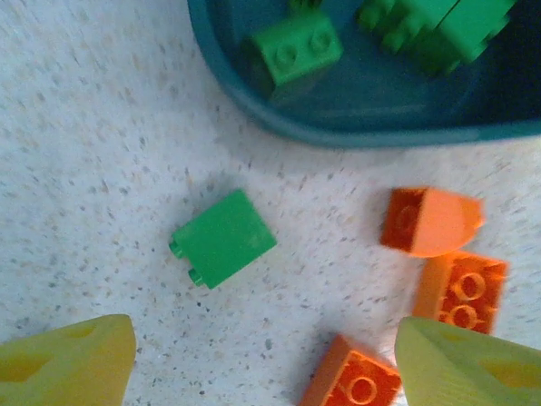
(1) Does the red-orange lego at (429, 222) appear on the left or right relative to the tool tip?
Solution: For the red-orange lego at (429, 222), it's right.
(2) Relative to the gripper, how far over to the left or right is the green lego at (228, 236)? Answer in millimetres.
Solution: 16 mm to the left, more or less.
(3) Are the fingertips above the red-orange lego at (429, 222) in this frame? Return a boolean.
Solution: False.
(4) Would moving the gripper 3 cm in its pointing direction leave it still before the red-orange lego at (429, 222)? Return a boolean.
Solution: true
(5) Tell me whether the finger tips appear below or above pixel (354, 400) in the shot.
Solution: The finger tips appear above pixel (354, 400) in the shot.
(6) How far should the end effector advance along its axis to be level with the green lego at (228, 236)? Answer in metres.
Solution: I'd say 0.067 m.
